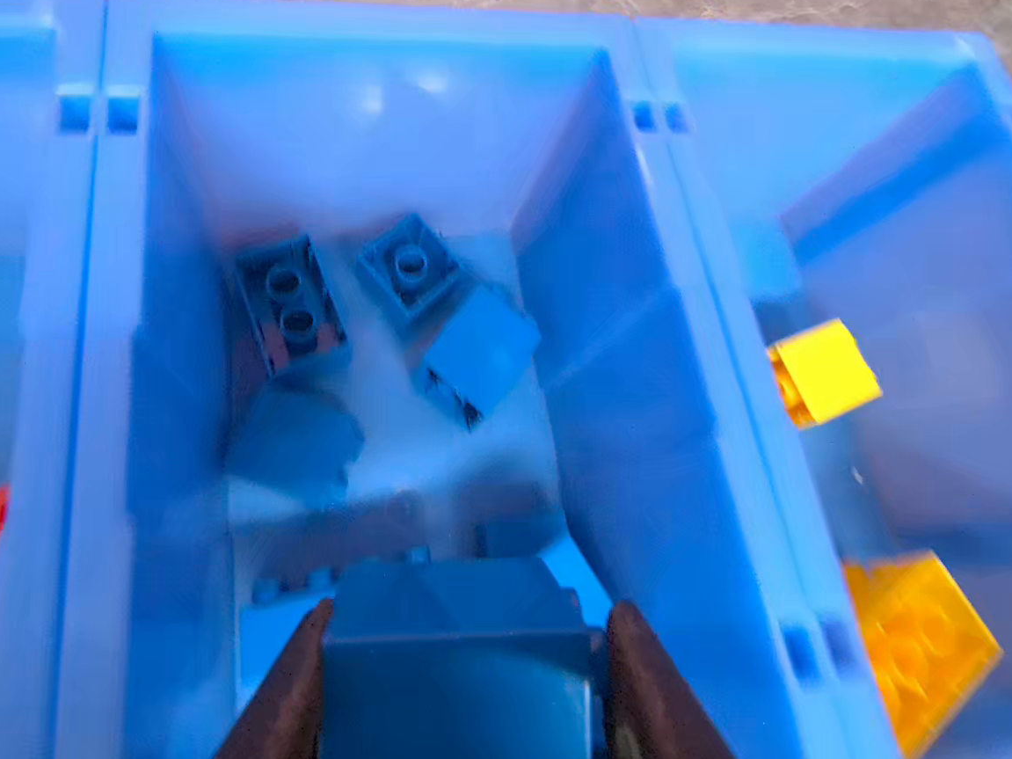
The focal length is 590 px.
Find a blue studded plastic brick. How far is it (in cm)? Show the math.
Pixel: (454, 689)
Edges: (323, 694), (601, 694)
Size in the image = 601 - 323 = 278 px
Actual size: about 3.8 cm
Distance = focal length * actual size / size in the image = 590 * 3.8 / 278 = 8.1 cm
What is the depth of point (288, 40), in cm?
16.2
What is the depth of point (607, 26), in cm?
18.5
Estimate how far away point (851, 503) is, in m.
0.265
